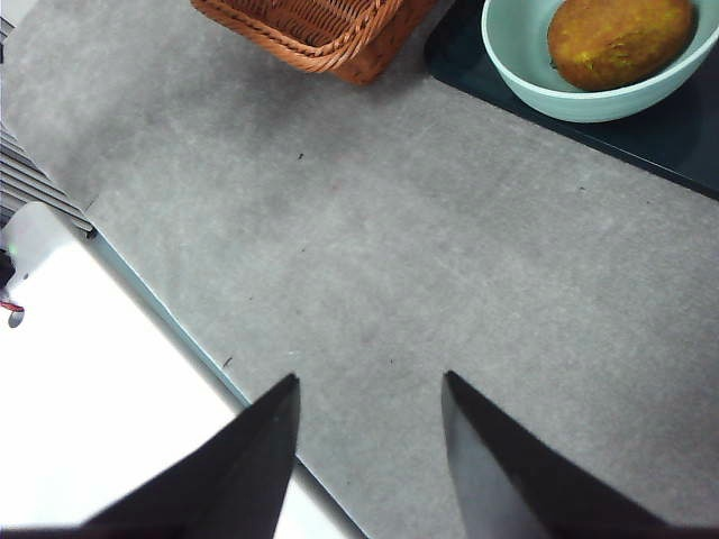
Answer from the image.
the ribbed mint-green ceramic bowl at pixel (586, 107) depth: 0.258 metres
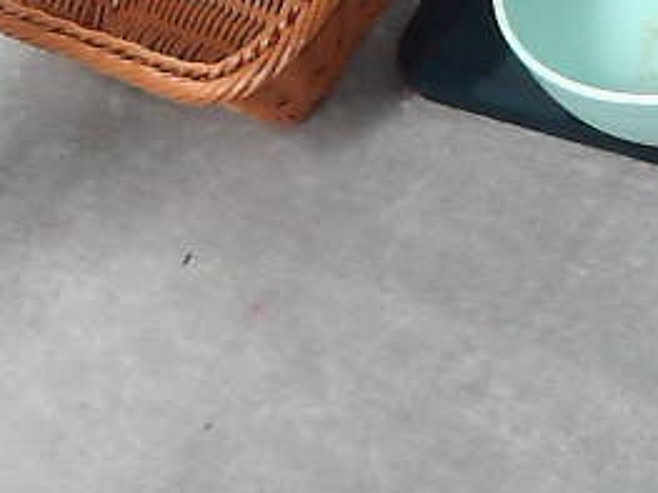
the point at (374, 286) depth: 0.409 metres
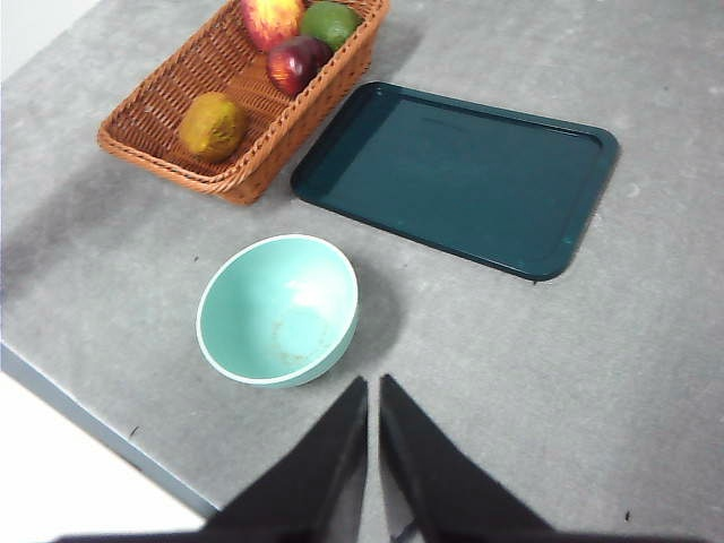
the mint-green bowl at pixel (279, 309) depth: 0.422 metres
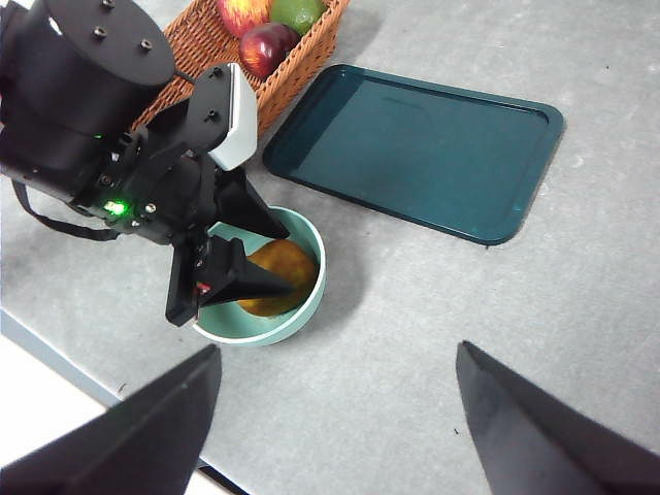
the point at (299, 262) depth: 0.369 metres
